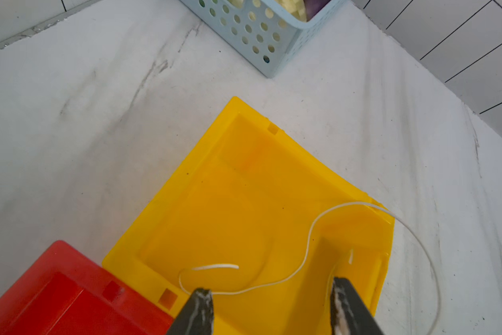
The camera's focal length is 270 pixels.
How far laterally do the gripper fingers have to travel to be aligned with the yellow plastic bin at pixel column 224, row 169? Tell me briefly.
About 27 millimetres left.
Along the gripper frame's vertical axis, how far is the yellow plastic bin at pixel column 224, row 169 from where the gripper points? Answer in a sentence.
Shift 36 millimetres down.
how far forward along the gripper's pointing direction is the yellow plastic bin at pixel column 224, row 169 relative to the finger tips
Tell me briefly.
139 millimetres.
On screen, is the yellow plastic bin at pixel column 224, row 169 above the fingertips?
Yes.
